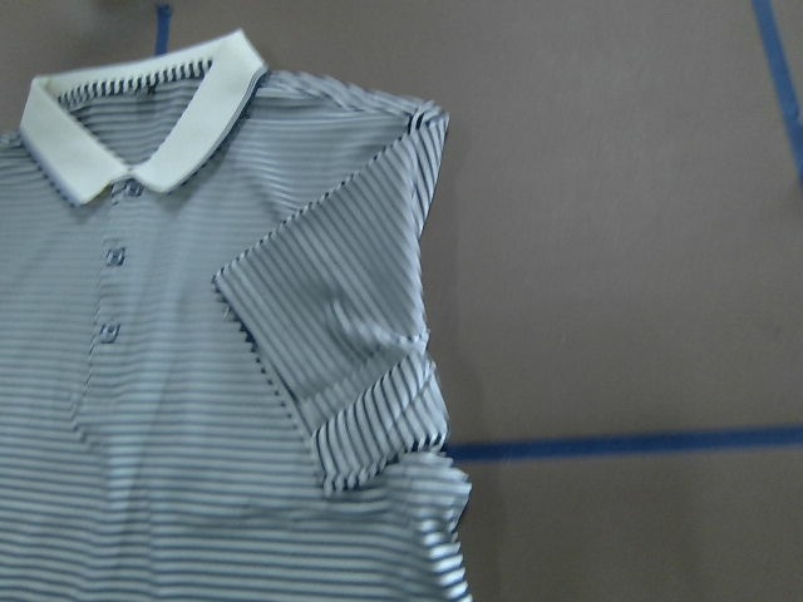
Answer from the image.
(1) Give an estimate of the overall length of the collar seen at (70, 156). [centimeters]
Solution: 15.8cm.
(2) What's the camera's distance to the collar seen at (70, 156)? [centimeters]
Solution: That's 39.9cm.
